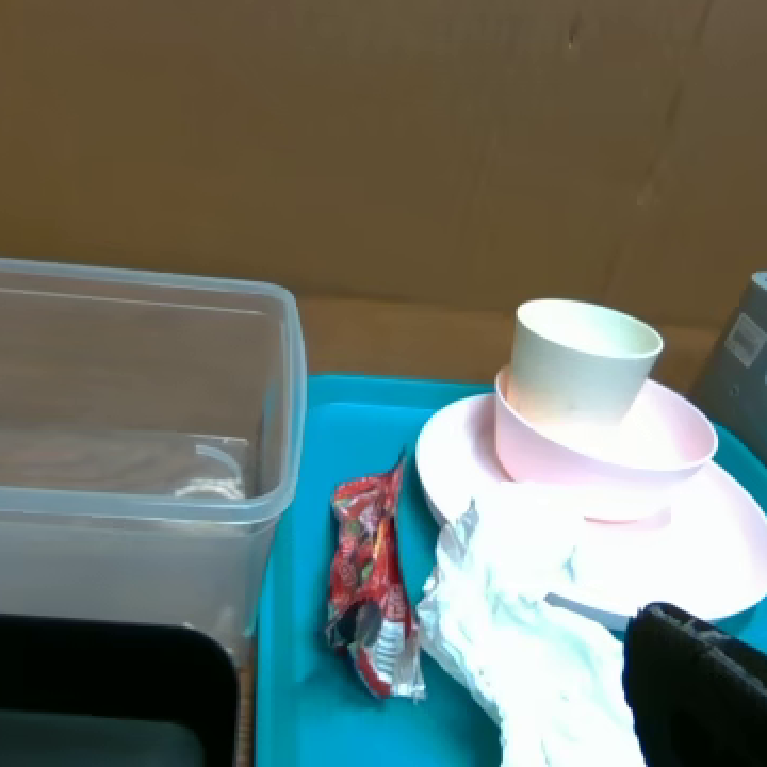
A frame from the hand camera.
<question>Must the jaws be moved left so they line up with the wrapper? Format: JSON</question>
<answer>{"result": false}</answer>
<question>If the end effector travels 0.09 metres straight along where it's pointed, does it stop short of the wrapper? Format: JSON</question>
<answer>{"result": true}</answer>
